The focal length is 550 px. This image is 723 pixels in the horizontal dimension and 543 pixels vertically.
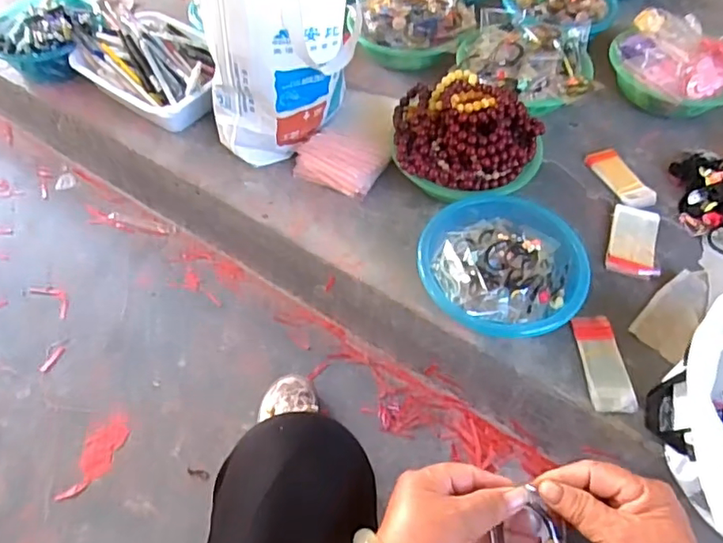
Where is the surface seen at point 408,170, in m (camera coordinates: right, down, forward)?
(0.072, -0.154, 0.839)

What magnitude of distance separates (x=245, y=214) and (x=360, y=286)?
0.729 feet

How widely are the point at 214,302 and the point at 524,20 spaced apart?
0.795m

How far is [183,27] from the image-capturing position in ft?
3.412

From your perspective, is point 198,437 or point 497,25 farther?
point 497,25

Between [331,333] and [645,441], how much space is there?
0.510m

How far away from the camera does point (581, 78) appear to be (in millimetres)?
977

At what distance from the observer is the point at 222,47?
0.790 metres

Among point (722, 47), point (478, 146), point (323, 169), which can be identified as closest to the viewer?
point (478, 146)

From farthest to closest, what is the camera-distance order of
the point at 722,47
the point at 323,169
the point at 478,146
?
the point at 722,47, the point at 323,169, the point at 478,146

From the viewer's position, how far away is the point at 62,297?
3.335 ft

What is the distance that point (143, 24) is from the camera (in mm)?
1011

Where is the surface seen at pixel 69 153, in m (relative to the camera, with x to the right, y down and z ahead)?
(-0.637, -0.258, 1.200)

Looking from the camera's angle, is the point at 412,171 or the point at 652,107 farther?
the point at 652,107

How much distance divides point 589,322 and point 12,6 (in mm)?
1356

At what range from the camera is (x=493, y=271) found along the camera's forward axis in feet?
2.446

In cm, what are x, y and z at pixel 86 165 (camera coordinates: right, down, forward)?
(-58.7, -22.7, 117.6)

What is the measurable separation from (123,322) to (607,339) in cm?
79.6

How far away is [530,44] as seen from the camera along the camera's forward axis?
98.9cm

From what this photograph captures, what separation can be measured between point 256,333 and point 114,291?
0.285 meters

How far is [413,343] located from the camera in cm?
86.9

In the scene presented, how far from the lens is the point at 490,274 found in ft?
2.443

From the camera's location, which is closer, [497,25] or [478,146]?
[478,146]
